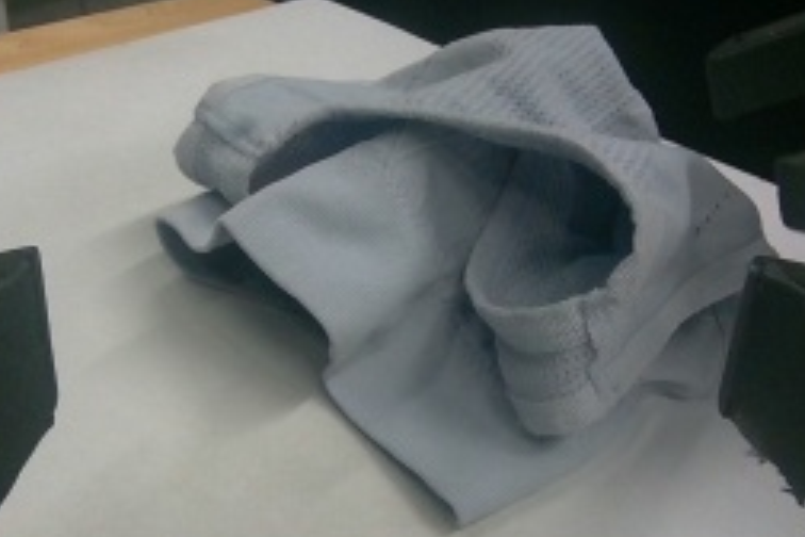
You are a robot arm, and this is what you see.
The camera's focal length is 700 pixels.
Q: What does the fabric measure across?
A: 7 in
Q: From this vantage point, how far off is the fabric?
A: 10 in
